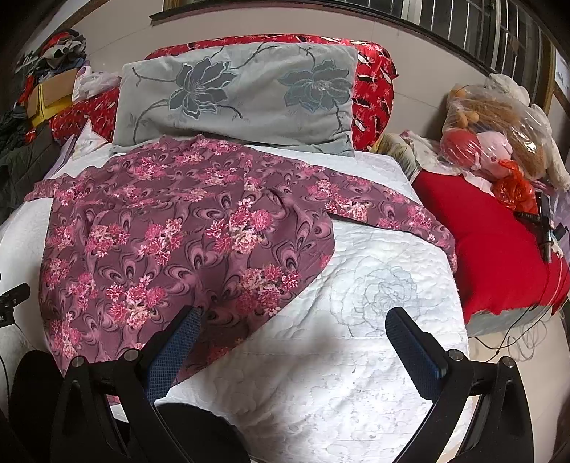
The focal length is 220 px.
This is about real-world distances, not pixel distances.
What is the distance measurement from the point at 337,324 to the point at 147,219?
24.7cm

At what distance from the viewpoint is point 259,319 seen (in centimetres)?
19.8

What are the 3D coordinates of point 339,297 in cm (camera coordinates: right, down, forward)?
(5.6, 6.7, 21.7)

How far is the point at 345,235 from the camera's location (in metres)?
0.280

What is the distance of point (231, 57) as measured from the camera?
0.390m

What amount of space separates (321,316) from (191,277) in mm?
137

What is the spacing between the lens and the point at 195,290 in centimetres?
20.4

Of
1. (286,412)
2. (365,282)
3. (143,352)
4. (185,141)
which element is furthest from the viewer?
(185,141)

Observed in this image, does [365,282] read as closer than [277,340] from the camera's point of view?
No

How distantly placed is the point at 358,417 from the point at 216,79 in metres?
0.609

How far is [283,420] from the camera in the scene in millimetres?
143

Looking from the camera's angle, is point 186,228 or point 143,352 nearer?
point 143,352

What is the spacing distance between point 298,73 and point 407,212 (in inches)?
14.12

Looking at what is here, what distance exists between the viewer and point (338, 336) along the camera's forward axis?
0.622 feet

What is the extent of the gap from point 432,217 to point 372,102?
0.362m

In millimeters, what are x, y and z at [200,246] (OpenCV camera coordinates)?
(-91, 16, 229)

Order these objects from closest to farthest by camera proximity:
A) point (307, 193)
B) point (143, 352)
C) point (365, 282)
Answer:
1. point (143, 352)
2. point (365, 282)
3. point (307, 193)

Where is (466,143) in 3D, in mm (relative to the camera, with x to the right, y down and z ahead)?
(567, -288, 487)

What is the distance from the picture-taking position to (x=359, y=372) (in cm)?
16.8

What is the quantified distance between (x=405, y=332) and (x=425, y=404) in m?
0.170

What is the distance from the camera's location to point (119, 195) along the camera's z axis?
28.9cm

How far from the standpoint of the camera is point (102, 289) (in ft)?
0.587

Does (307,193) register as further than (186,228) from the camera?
Yes
